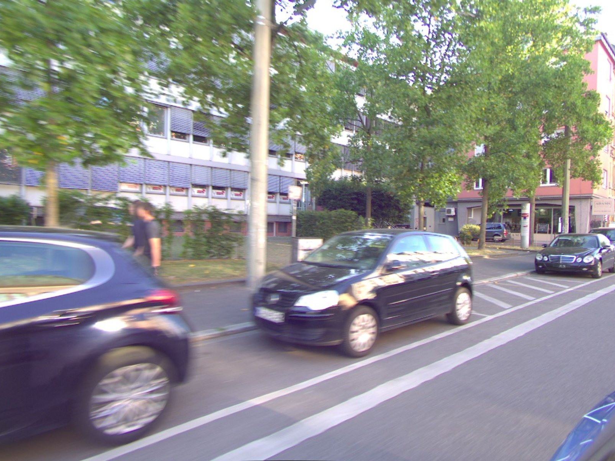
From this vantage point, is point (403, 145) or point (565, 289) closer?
point (565, 289)

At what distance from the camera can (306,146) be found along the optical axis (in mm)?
13657

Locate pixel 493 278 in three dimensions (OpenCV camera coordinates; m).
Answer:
(5.49, 1.36, 11.62)

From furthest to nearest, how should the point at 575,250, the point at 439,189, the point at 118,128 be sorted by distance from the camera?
the point at 439,189 > the point at 575,250 > the point at 118,128

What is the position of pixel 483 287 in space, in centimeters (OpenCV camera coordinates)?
(438, 137, 977)

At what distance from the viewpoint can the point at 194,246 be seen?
38.1ft

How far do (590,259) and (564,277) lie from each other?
4.92 ft

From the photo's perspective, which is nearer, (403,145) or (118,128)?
(118,128)

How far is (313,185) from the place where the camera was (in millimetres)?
20650

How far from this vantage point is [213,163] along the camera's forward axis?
24.7m

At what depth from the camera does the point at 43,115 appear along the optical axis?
239 inches

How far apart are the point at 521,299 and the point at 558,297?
3.23ft

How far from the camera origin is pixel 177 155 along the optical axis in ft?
75.6

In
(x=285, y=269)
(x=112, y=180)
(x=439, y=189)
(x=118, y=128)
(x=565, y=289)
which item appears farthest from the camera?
(x=112, y=180)

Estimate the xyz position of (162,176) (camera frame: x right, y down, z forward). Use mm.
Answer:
(-8763, -3121, 22519)

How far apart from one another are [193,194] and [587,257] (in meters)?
20.1

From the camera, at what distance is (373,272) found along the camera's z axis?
16.0 feet

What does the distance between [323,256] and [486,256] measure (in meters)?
14.3

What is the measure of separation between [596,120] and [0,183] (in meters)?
32.5

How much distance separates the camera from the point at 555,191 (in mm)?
32323

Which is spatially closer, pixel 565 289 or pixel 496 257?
pixel 565 289

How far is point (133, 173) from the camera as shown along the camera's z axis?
2130 cm

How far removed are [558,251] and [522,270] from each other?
50.9 inches
